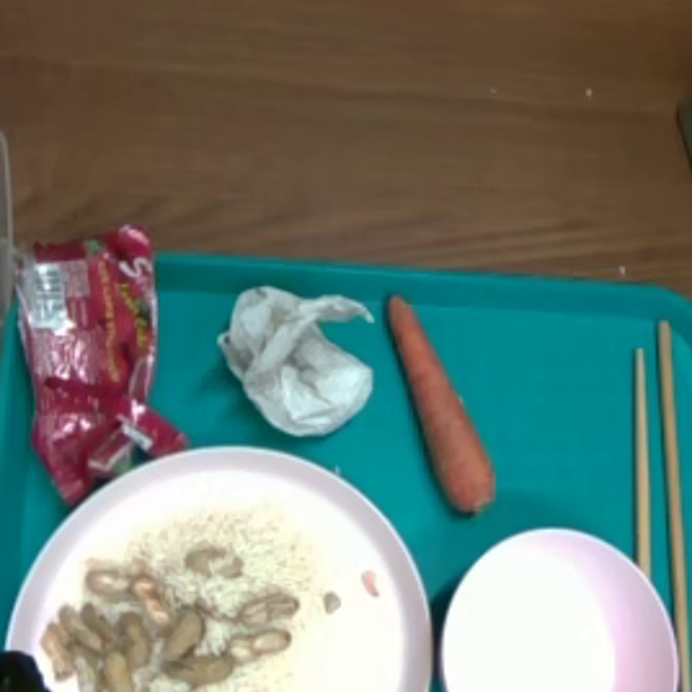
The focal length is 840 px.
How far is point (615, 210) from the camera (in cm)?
56.9
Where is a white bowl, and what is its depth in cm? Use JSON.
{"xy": [561, 654], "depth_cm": 43.1}
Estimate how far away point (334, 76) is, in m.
0.541
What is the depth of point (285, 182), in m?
0.501
